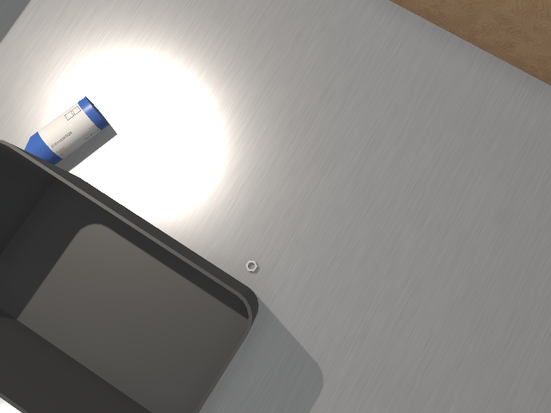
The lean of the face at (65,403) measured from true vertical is 0°.
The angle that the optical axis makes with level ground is 82°.
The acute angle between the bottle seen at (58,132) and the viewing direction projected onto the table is 51°.
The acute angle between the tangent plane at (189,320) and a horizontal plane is 0°.
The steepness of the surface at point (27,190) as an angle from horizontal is 90°.
